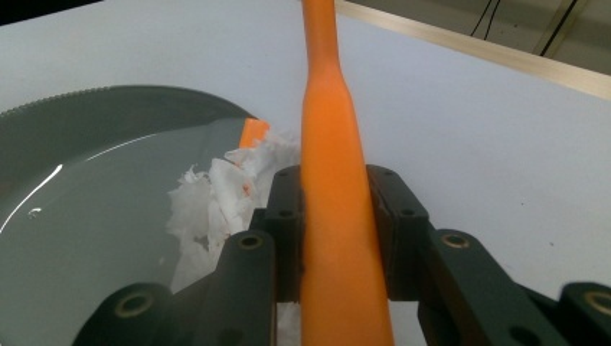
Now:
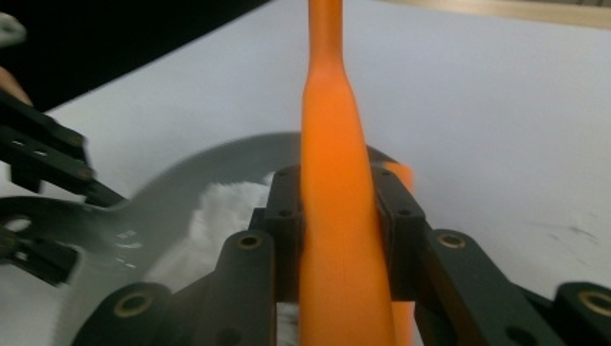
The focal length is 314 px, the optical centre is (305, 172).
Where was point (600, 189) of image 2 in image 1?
[424, 180]
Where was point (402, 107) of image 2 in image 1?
[281, 97]
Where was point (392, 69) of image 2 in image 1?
[281, 61]
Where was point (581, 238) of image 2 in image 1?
hidden
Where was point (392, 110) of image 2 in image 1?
[271, 99]
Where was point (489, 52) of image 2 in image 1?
[369, 57]
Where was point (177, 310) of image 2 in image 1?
on the gripper
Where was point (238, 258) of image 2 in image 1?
on the gripper
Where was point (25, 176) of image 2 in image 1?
out of view
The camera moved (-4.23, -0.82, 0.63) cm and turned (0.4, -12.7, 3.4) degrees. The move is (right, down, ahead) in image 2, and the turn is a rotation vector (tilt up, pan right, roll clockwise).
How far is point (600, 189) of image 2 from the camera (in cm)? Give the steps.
Same point in image 1: (424, 180)
Lens distortion: small
Without the rotation = (424, 180) rotated by (-0.4, 12.7, -3.4) degrees = (513, 173)
Shift in x = 513 − 600 = -87 px
Pixels from centre = 513 − 305 = 208 px
Depth = (focal length × move right − pixels from centre × move ahead) ÷ shift = (314 × (-4.23) − 208 × 0.63) ÷ (-87) = (-1328.22 − 131.04) ÷ (-87) = -1459.26 ÷ (-87) = 16.8 cm
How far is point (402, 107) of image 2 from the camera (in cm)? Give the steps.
Same point in image 1: (281, 97)
Lens distortion: small
Without the rotation = (281, 97) rotated by (-0.4, 12.7, -3.4) degrees = (347, 98)
Shift in x = 347 − 402 = -55 px
Pixels from centre = 347 − 305 = 42 px
Depth = (focal length × move right − pixels from centre × move ahead) ÷ shift = (314 × (-4.23) − 42 × 0.63) ÷ (-55) = (-1328.22 − 26.46) ÷ (-55) = -1354.68 ÷ (-55) = 24.6 cm
